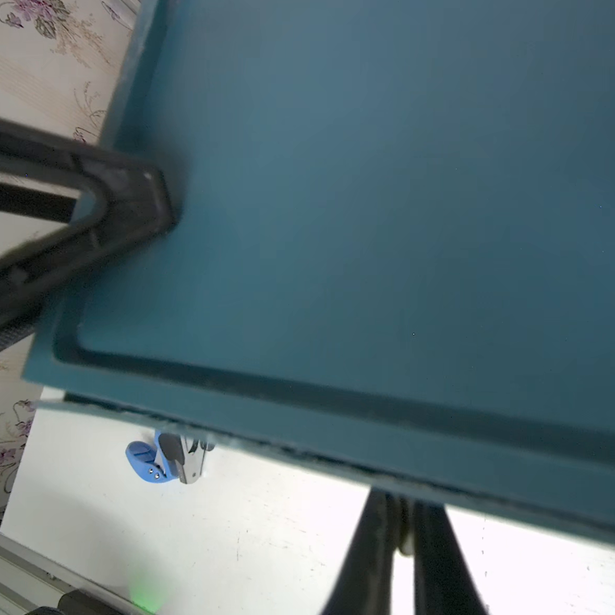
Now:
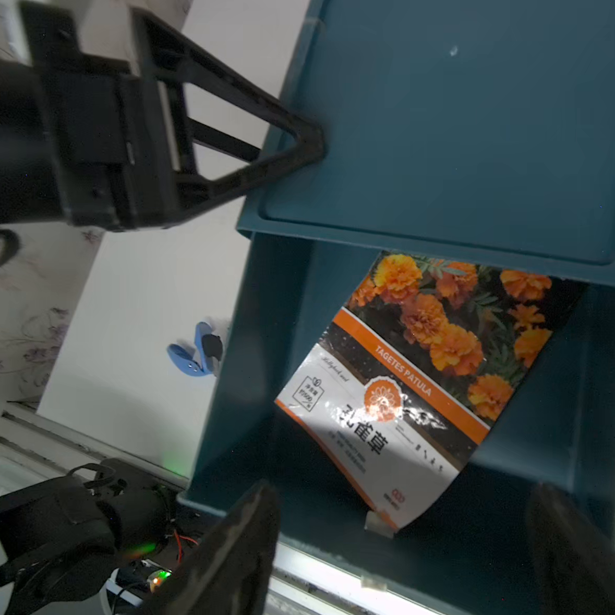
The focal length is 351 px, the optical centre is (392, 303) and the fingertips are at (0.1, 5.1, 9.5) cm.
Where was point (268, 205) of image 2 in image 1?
[81, 323]
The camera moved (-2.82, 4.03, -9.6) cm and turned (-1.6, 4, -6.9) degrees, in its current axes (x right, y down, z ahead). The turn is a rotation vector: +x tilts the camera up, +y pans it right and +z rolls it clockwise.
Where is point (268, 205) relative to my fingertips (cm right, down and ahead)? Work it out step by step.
Match in image 1: (81, 323)
Lens distortion: small
Corrected for the turn = (81, 323) rotated by (1.6, -4, 6.9) degrees = (35, 273)
Shift in x = 35 - 268 = -233 px
Pixels from centre = 35 - 392 = -357 px
Depth = (focal length * move right - pixels from centre * move ahead) / shift = (351 * (-2.82) - (-357) * (-9.6)) / (-233) = (-989.82 - 3427.2) / (-233) = -4417.02 / (-233) = 19.0 cm
Right of the camera ~ -6.8 cm
Down from the camera ~ -4.9 cm
From the fingertips = (right, down, depth) - fingertips = (-6.8, -4.9, 19.0) - (0.1, 5.1, 9.5) = (-6.9, -10.0, 9.5) cm
Between the fingers? no
